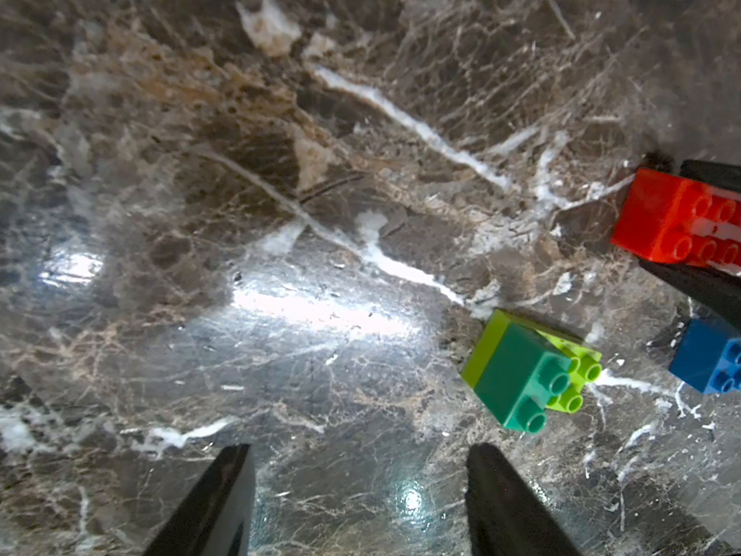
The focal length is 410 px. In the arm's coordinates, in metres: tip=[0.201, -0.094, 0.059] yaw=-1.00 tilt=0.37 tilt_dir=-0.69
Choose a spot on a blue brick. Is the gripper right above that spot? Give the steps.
Blue brick: pixel (720, 361)
Spot straight below the gripper: (305, 337)
Gap right in the image ≈ 0.210 m
Gap up in the image ≈ -0.050 m
Image right, in the arm's axes = (cos(yaw), sin(yaw)) = (cos(-1.00), sin(-1.00)) = (0.540, -0.841)
Image up, in the arm's axes = (-sin(yaw), cos(yaw)) = (0.841, 0.540)
Move = gap right × image right + gap up × image up = 0.210 × (0.540, -0.841) + (-0.050) × (0.841, 0.540) = (0.071, -0.204) m
Goal = tip + move = (0.201, -0.094) + (0.071, -0.204) = (0.272, -0.298) m
Distance to move = √(0.071² + (-0.204)²) = 0.216 m
Lined up (within 0.02 m)? 0.216 ≥ 0.02, so no
